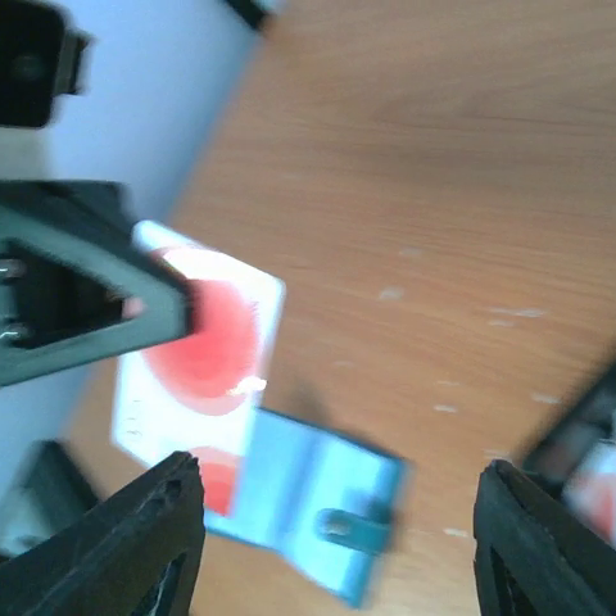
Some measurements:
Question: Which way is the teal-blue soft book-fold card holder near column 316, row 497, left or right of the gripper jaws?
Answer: Should be left.

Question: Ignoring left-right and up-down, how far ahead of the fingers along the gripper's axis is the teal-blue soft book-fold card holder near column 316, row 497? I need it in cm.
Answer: About 19.7 centimeters along the axis.

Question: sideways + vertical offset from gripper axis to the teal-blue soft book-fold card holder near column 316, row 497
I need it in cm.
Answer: Go 2.0 centimeters left and 22.9 centimeters down.

